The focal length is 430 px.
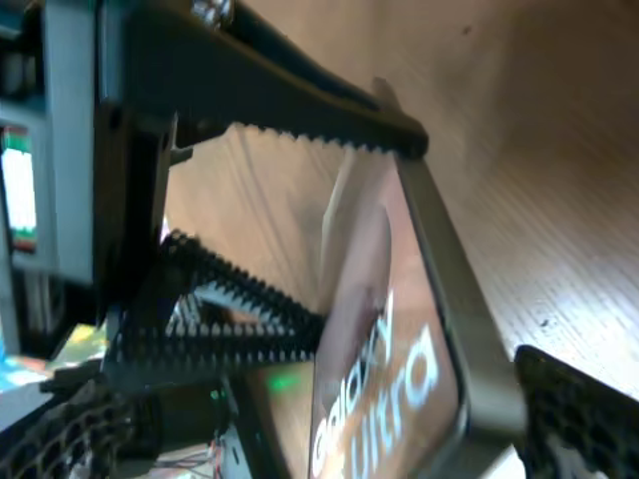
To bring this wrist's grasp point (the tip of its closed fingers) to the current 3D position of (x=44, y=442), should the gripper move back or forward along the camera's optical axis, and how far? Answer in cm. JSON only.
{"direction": "back", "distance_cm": 2.6}

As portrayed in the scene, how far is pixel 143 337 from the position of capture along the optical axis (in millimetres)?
138

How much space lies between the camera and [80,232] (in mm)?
91

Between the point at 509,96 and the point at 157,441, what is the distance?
0.367m

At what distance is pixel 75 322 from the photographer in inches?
4.80

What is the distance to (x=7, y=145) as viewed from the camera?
0.264 ft

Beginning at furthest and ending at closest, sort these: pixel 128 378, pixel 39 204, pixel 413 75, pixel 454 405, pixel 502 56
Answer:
pixel 413 75, pixel 502 56, pixel 128 378, pixel 39 204, pixel 454 405

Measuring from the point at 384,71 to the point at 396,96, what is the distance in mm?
26

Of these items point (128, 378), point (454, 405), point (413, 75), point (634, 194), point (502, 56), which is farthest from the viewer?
point (413, 75)

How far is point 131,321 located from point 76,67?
0.091m

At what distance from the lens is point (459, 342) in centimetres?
6.6

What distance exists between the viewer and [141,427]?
14.09 inches

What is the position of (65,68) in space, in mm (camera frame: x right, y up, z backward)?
(-44, 29, -71)

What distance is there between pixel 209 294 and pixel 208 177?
0.379 meters

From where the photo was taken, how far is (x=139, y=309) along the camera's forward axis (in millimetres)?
144

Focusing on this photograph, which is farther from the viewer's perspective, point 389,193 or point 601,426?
point 389,193

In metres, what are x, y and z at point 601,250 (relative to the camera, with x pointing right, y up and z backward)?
(0.122, -0.005, -0.193)

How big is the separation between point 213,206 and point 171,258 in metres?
0.346

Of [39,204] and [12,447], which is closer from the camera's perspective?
[12,447]

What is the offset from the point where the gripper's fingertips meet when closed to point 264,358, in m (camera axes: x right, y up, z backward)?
(-0.014, -0.007, -0.054)

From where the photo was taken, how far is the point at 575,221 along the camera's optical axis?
201 millimetres

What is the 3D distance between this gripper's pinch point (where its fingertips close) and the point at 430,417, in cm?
3.5

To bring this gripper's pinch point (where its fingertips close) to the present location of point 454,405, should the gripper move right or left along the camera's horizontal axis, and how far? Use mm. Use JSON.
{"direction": "right", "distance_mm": 24}

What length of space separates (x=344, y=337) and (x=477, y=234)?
13.9 centimetres

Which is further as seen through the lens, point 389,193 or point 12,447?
point 389,193

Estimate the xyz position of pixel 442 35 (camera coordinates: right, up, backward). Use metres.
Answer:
(0.074, 0.123, -0.263)

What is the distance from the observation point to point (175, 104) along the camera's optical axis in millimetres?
78
